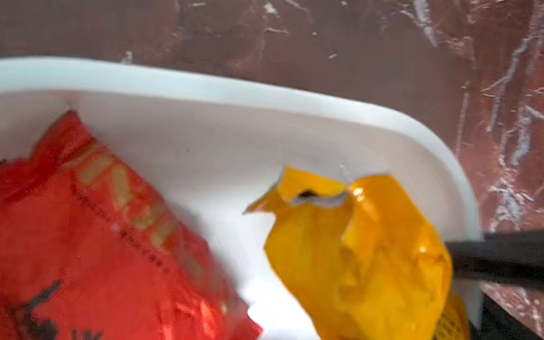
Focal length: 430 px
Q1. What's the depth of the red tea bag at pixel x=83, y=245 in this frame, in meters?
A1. 0.143 m

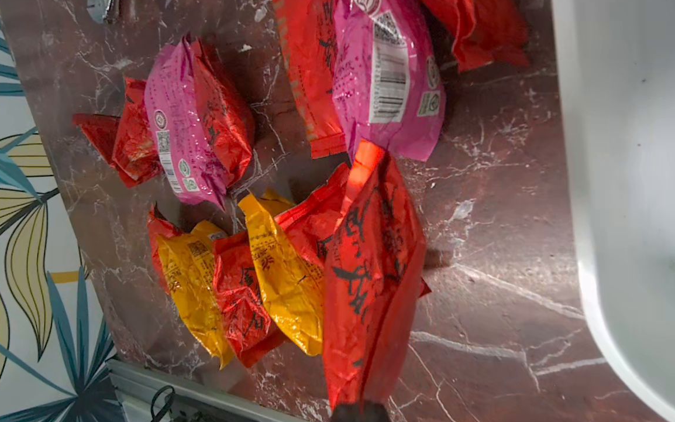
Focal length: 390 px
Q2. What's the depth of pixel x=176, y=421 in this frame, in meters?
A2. 0.521 m

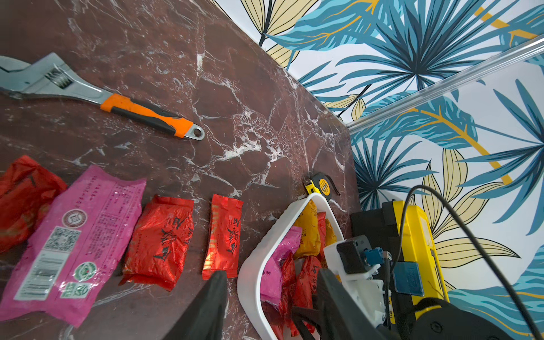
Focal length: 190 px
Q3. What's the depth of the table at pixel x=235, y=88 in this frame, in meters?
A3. 0.389 m

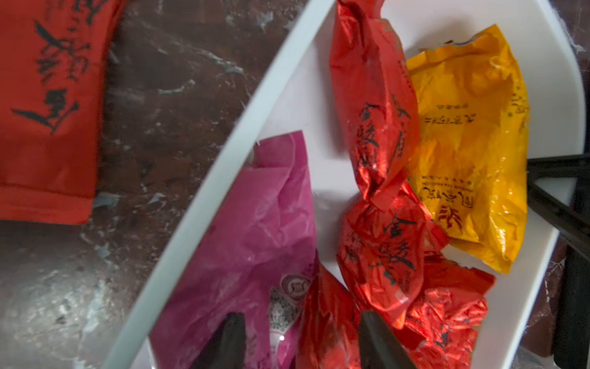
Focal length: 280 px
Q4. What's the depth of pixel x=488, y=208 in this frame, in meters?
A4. 0.132 m

